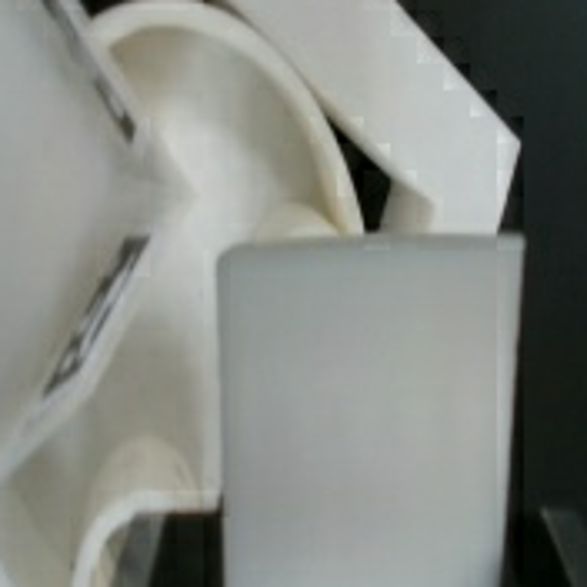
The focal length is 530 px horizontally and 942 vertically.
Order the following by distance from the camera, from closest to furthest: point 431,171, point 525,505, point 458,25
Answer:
point 431,171
point 458,25
point 525,505

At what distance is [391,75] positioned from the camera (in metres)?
0.133

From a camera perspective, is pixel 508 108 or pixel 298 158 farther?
pixel 508 108

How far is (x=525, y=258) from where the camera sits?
0.610 ft

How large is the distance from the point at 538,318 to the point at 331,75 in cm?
10.8

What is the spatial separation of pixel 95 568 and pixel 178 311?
1.70 inches

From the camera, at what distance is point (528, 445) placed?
0.647ft

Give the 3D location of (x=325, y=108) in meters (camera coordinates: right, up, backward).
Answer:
(0.008, 0.026, -0.132)

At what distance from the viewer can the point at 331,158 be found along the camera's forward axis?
0.132 metres

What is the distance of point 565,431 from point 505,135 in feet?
0.300

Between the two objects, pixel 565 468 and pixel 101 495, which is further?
pixel 565 468

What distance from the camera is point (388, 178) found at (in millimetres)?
168

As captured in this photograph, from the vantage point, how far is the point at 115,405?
15.1 centimetres

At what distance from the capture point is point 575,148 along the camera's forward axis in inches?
7.30

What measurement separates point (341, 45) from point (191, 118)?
0.043m

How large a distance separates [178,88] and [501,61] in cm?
10.7

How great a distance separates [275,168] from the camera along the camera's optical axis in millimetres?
149

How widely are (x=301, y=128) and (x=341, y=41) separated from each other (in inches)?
0.62

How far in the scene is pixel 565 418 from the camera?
0.200m

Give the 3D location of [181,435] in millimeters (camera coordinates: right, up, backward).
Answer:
(-33, -23, -156)

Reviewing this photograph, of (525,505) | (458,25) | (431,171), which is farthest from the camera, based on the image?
(525,505)

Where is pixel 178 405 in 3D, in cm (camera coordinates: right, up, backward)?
(-3.3, -1.8, -15.5)
